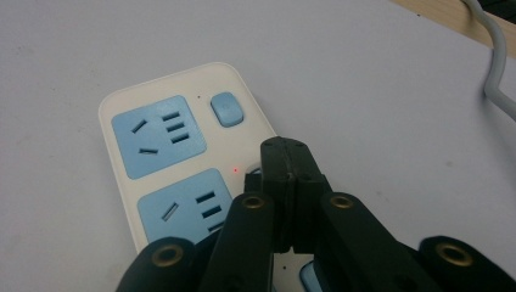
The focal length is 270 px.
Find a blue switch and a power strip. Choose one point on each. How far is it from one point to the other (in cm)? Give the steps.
Blue switch: at (225, 110), depth ≈ 12.3 cm
Power strip: at (158, 138), depth ≈ 11.6 cm
Gap across the image ≈ 3.1 cm
Depth gap = 12.3 - 11.6 = 0.7 cm
Distance = √(gap across the image² + depth gap²) = √(3.1² + 0.7²) = 3.2 cm
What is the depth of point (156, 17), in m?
0.195
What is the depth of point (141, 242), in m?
0.096
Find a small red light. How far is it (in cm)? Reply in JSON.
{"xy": [235, 169], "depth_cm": 11.2}
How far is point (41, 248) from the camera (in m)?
0.117
